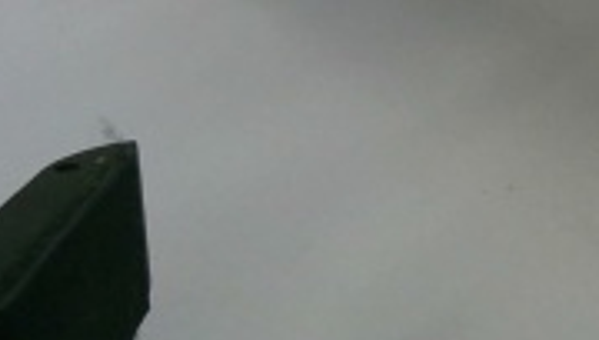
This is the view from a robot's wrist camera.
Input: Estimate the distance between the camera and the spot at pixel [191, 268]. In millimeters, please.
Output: Seen from the camera, the spot at pixel [191, 268] lies at a depth of 192 mm.
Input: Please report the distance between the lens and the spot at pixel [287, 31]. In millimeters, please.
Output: As far as I can tell, the spot at pixel [287, 31] is 261 mm from the camera.
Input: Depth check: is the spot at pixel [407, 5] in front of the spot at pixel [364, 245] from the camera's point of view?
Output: No.
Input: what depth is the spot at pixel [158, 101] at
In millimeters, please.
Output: Looking through the camera, the spot at pixel [158, 101] is about 233 mm away.
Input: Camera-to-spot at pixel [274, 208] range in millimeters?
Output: As far as I can tell, the spot at pixel [274, 208] is 207 mm from the camera.
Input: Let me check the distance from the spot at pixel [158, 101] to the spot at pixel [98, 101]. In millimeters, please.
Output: The straight-line distance between the spot at pixel [158, 101] and the spot at pixel [98, 101] is 18 mm.
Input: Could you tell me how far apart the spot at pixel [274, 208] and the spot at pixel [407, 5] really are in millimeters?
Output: Going straight from the spot at pixel [274, 208] to the spot at pixel [407, 5] covers 113 mm.
